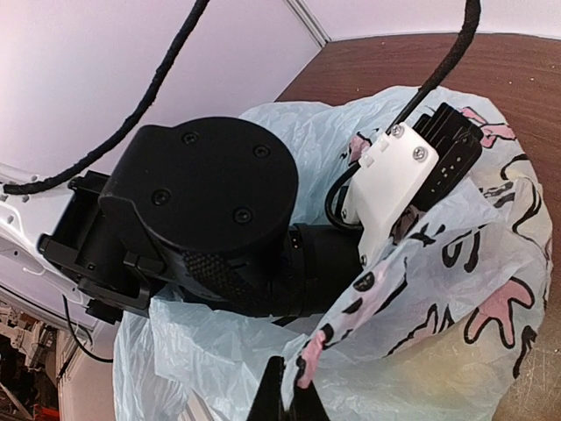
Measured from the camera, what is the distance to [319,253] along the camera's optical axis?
0.149m

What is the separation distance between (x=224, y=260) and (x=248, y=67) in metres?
0.689

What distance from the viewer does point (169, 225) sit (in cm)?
8.5

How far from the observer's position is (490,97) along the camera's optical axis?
307 mm

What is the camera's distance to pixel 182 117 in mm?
623

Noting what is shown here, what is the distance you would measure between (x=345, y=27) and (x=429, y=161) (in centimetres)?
68.4

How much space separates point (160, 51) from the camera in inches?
21.40

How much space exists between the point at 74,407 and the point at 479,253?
888 millimetres

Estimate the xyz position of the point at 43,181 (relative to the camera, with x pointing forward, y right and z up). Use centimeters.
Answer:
(14.8, -15.7, 1.7)

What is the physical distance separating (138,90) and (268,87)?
0.327 m

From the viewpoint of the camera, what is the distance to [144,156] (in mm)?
95

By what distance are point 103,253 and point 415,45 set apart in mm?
575

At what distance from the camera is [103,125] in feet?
1.734

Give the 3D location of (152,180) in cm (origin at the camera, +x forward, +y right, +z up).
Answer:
(9.2, -4.4, 0.9)

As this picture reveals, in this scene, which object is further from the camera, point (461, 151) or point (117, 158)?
point (117, 158)

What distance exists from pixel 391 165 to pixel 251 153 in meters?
0.074

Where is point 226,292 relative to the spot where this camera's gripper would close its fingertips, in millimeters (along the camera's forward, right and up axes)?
(14, -23, 24)

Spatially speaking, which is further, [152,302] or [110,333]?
[110,333]

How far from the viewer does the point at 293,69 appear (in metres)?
0.742

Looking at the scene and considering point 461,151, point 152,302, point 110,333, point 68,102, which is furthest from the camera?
point 110,333

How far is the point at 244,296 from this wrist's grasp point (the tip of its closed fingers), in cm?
3.3

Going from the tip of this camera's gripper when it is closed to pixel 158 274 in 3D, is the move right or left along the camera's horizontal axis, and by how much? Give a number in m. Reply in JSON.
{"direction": "left", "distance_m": 0.059}

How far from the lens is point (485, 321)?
0.529ft

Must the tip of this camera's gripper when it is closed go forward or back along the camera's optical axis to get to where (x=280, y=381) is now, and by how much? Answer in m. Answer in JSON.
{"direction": "back", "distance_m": 0.018}

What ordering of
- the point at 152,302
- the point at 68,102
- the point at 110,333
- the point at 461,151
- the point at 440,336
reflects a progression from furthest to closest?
the point at 110,333 → the point at 68,102 → the point at 440,336 → the point at 152,302 → the point at 461,151

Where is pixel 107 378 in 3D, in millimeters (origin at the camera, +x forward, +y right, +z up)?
(480, -375, -359)

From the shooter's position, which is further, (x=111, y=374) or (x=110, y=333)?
(x=110, y=333)
